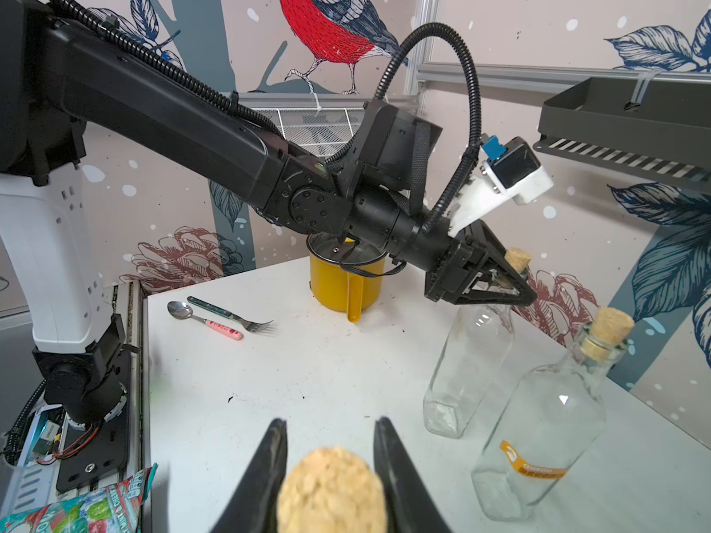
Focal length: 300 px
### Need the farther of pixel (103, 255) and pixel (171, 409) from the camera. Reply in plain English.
Checking pixel (103, 255) against pixel (171, 409), the farther from the camera turns out to be pixel (103, 255).

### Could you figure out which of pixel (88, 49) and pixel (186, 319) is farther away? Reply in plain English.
Ranking pixel (88, 49) and pixel (186, 319) by depth, the farther comes out as pixel (186, 319).

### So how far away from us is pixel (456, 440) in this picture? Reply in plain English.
Pixel (456, 440) sits 444 mm from the camera.

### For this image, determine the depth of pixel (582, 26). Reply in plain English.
The estimated depth of pixel (582, 26) from the camera is 519 mm.

